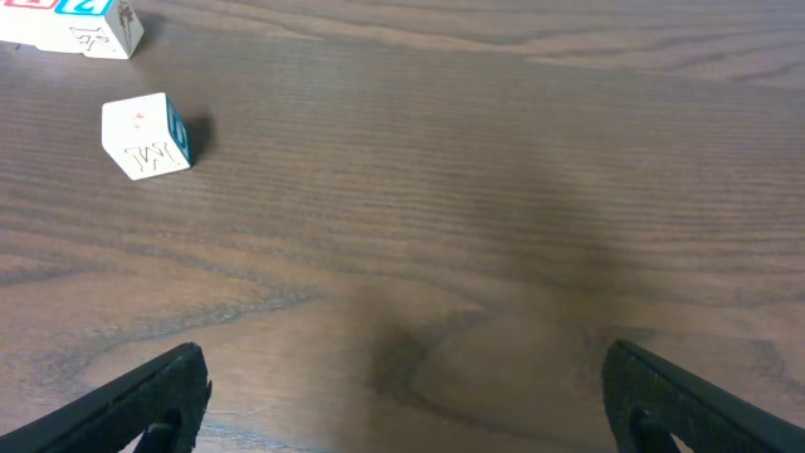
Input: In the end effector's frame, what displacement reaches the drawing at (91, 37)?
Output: left by 18.9 centimeters, up by 7.3 centimeters and forward by 19.8 centimeters
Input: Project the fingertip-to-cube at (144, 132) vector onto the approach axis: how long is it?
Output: 12.4 centimeters
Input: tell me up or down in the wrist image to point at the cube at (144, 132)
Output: up
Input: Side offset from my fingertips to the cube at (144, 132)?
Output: left by 12.4 centimeters
